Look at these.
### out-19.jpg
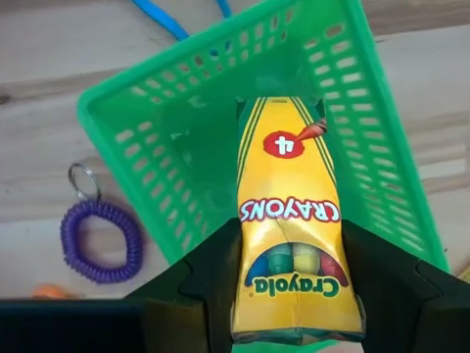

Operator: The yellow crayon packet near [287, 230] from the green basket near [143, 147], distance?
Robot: 9.2cm
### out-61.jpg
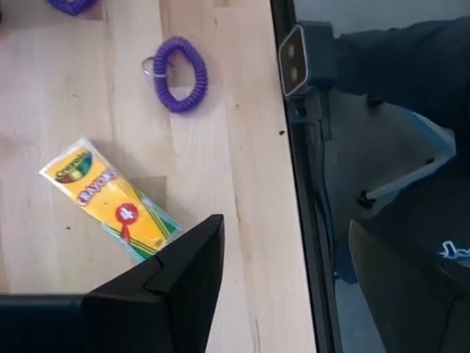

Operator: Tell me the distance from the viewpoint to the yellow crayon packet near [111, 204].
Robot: 22.4cm
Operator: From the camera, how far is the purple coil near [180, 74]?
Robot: 25.9cm
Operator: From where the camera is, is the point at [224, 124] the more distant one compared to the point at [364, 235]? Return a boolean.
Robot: true
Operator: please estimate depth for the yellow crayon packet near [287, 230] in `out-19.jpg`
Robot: 9.1cm
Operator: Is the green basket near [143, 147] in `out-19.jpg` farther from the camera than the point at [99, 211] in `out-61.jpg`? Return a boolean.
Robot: false
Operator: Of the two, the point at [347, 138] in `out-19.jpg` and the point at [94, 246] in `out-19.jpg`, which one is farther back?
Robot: the point at [94, 246] in `out-19.jpg`
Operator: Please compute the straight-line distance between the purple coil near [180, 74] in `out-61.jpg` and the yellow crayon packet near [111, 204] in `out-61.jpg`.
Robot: 11.4cm
